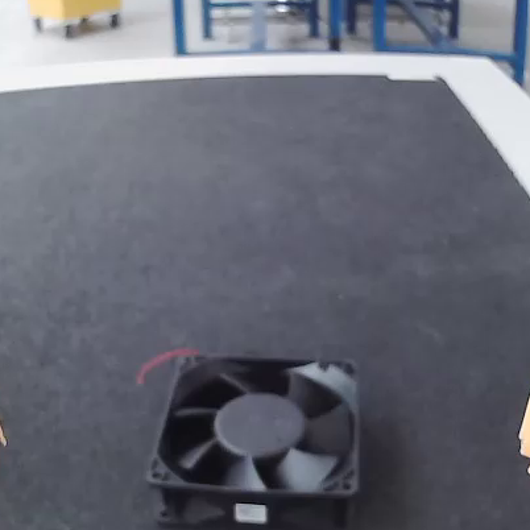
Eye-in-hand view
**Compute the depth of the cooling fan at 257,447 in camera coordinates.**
Approx. 32.1 centimeters.

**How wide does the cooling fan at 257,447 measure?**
Approx. 9.2 centimeters.

